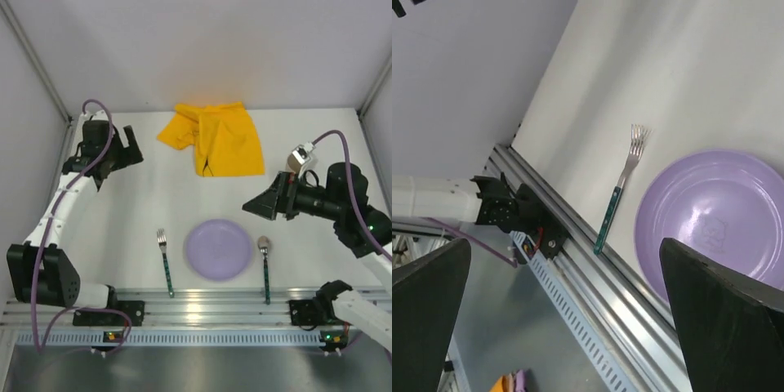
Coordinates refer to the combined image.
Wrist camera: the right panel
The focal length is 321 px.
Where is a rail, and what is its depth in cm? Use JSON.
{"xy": [581, 245], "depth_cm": 55.3}
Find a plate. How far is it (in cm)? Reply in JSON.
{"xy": [720, 221], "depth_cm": 38.6}
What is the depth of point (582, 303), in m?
0.527
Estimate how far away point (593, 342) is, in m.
0.492
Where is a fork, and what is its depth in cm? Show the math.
Location: (620, 184)
Edges: (598, 255), (641, 125)
Span in pixels = sqrt((641 - 598)^2 + (255 - 125)^2) = 137 px
Real span ≈ 21.7 cm
Depth = focal length * real span / span in pixels = 321 * 21.7 / 137 = 50.8 cm
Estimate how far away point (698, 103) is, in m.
0.436
